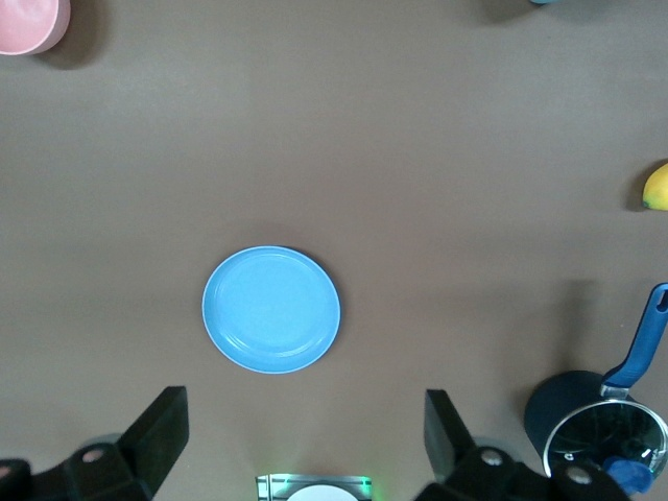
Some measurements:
| the blue plate near column 269, row 303 physical width | 200mm. |
